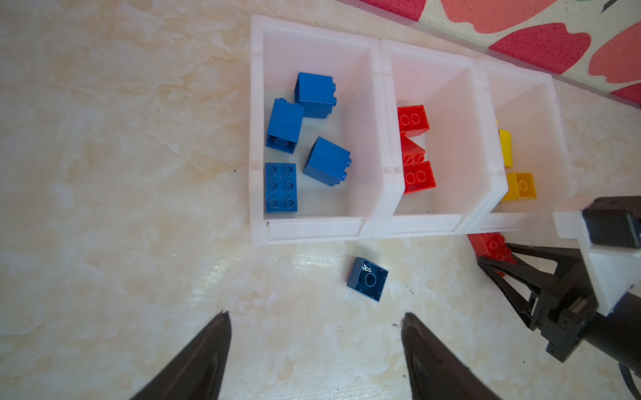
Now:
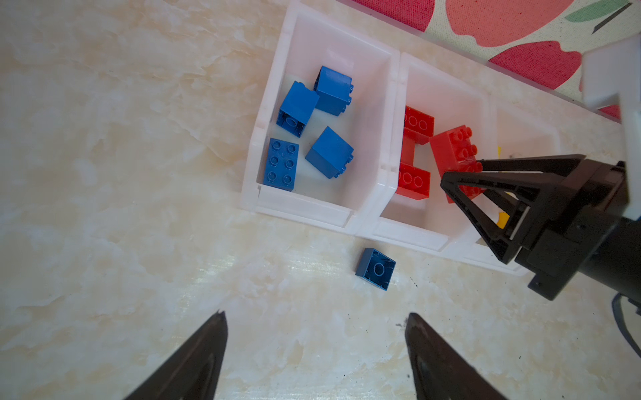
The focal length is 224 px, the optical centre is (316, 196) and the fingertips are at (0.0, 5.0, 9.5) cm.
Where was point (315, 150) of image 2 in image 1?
[313, 166]
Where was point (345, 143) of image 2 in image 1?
[340, 149]
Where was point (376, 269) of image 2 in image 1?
[368, 279]
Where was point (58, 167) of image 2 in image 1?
[33, 191]
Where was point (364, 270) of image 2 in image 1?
[355, 281]
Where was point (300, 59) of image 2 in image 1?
[276, 71]
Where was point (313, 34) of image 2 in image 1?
[285, 45]
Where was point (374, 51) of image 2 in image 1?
[351, 45]
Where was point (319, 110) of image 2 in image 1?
[306, 118]
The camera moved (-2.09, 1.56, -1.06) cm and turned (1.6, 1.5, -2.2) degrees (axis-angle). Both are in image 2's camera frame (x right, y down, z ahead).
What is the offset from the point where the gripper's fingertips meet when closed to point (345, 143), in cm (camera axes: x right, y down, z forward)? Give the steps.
Same point in image 1: (340, 149)
Lens distortion: small
Corrected for the turn = (340, 149) rotated by (-1.6, -1.5, 2.2) degrees = (336, 156)
Parallax in y = 156 - 143 = 13 px
Pixels from centre = 156 - 196 = -40 px
Depth = (focal length * move down - pixels from centre * move ahead) / parallax = (224 * 1.56 - (-40) * (-1.06)) / 13 = (349.44 - 42.4) / 13 = 307.04 / 13 = 23.6 cm
Right of the camera ≈ 3.0 cm
Down from the camera ≈ -5.3 cm
Offset = (right, down, depth) - fingertips = (3.0, -5.3, 23.6) - (0.0, 5.0, 9.5) = (3.0, -10.3, 14.1) cm
Between the fingers? no
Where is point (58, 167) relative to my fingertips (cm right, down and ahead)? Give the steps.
Same point in image 1: (33, 191)
Lens distortion: small
Corrected for the turn = (33, 191) rotated by (-1.6, -1.5, 2.2) degrees = (18, 186)
Parallax in x = 18 - 58 = -40 px
Pixels from centre = 18 - 316 = -298 px
Depth = (focal length * move right - pixels from centre * move ahead) / parallax = (224 * (-2.09) - (-298) * (-1.06)) / (-40) = (-468.16 - 315.88) / (-40) = -784.04 / (-40) = 19.6 cm
Right of the camera = (x - centre x) * depth / focal length = (58 - 316) * 19.6 / 224 = -22.6 cm
Down from the camera = (y - centre y) * depth / focal length = (167 - 196) * 19.6 / 224 = -2.5 cm
Offset = (right, down, depth) - fingertips = (-22.6, -2.5, 19.6) - (0.0, 5.0, 9.5) = (-22.6, -7.5, 10.1) cm
Between the fingers? no
